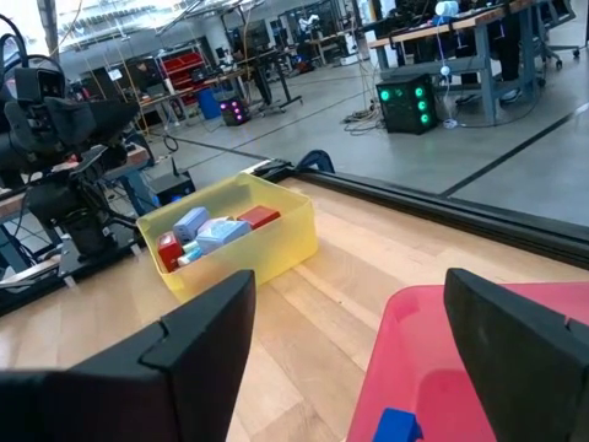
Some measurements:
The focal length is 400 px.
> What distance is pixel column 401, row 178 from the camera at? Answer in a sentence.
The z-distance from the camera to pixel column 401, row 178 is 272.0 cm.
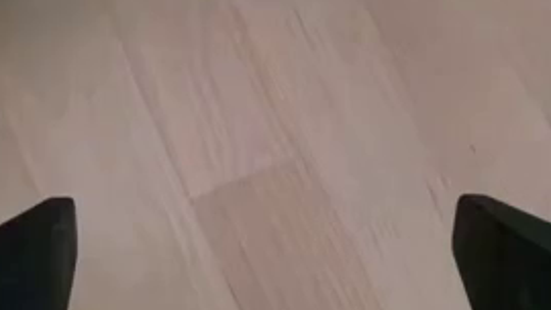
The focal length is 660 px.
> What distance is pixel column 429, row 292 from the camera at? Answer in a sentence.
The z-distance from the camera to pixel column 429, row 292 is 24.5 cm.
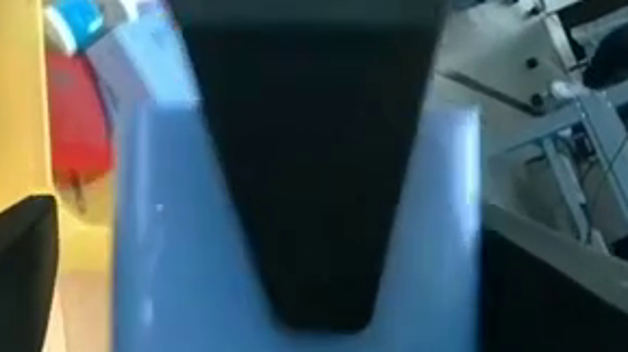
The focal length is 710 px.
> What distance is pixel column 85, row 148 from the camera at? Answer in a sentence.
The z-distance from the camera to pixel column 85, row 148 is 29.9 cm.
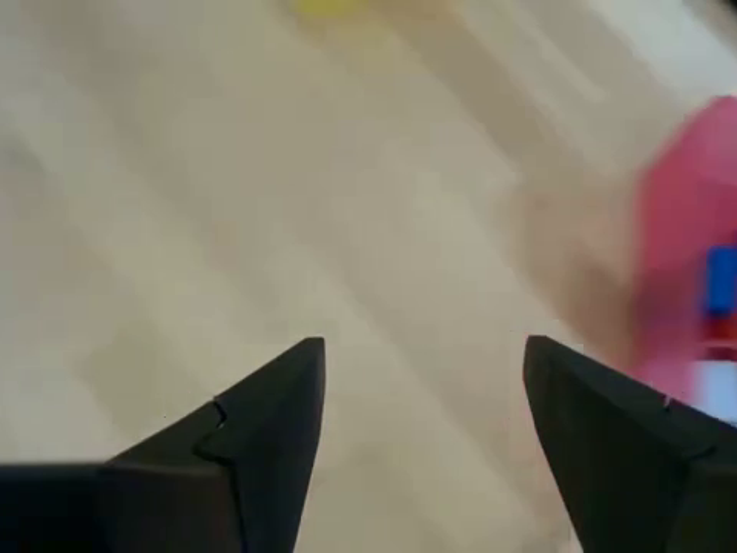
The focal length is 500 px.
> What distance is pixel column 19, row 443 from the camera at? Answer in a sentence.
The z-distance from the camera to pixel column 19, row 443 is 25.9 cm.
